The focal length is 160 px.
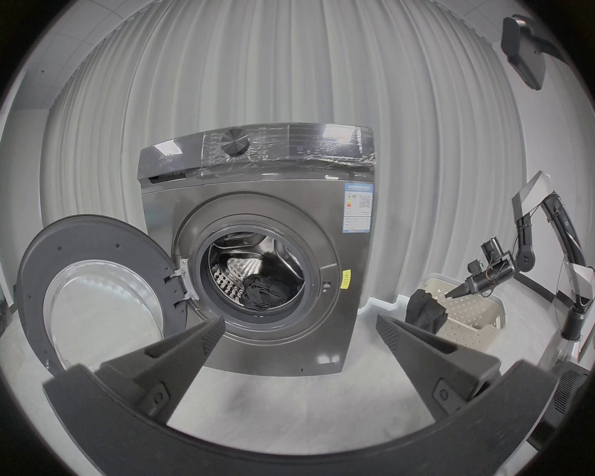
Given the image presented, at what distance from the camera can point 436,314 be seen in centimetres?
40.3

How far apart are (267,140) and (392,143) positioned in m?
0.745

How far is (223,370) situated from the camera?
51.7 centimetres

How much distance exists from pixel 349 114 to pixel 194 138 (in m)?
0.696

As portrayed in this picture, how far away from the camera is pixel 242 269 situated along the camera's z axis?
2.300 feet

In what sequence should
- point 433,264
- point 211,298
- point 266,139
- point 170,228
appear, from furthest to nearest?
point 433,264
point 211,298
point 170,228
point 266,139

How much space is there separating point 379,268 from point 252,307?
0.774 meters

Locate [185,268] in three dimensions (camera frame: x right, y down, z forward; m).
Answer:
(-0.309, 0.086, 0.383)

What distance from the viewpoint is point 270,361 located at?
485 millimetres

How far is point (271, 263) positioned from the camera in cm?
69.6

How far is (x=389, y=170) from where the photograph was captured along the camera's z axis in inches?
28.86

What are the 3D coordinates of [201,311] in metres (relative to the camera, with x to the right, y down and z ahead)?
(-0.300, 0.232, 0.428)

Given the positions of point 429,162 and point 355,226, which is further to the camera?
point 429,162

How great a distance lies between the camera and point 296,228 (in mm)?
360

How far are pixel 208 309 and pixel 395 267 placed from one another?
951 millimetres

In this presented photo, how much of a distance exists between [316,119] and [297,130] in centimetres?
52.8

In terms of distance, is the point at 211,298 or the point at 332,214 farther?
the point at 211,298

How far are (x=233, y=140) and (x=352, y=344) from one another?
919mm

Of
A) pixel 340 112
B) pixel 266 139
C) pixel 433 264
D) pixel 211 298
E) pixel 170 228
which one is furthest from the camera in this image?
pixel 433 264

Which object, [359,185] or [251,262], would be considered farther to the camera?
[251,262]

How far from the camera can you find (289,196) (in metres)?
0.328

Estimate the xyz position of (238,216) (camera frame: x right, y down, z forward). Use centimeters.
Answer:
(-13.3, -4.8, 35.0)

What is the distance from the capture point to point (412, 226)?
756 mm
